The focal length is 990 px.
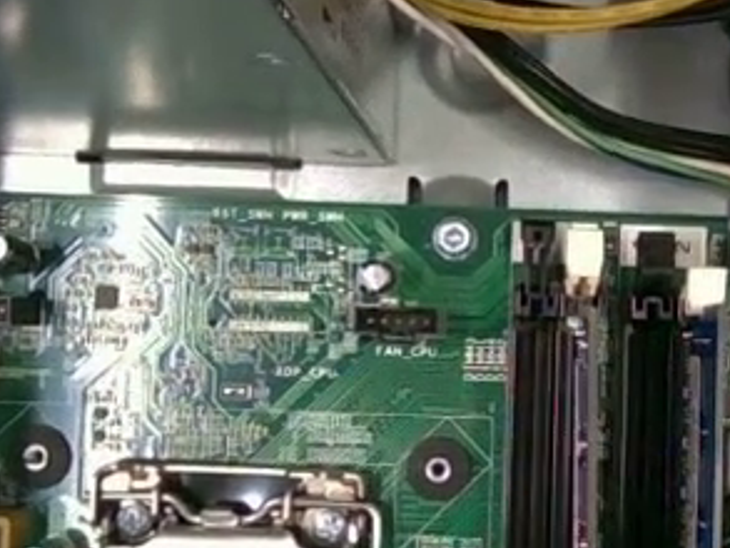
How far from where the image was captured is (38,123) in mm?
177

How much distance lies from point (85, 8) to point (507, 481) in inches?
4.20

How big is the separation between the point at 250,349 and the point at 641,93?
0.092 metres

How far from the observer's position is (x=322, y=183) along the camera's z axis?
0.651 feet

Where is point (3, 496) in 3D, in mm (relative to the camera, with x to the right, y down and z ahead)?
(-67, 42, 197)

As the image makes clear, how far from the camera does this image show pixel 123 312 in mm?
196

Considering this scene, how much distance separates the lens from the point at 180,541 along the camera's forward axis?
0.612 ft

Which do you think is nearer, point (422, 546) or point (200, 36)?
point (200, 36)

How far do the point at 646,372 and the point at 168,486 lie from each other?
0.091 meters

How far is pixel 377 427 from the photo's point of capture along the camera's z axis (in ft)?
0.616

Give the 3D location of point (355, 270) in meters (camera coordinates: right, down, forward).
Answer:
(-0.001, -0.001, 0.190)

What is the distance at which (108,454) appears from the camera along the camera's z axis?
0.195 meters

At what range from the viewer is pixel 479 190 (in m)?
0.198

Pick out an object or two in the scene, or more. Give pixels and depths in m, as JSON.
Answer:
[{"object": "motherboard", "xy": [285, 352], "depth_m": 0.191}]

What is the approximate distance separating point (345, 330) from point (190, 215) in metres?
0.037

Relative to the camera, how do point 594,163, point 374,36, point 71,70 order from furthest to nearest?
1. point 594,163
2. point 374,36
3. point 71,70

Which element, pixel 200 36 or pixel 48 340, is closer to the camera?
pixel 200 36

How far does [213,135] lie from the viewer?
18.0 centimetres
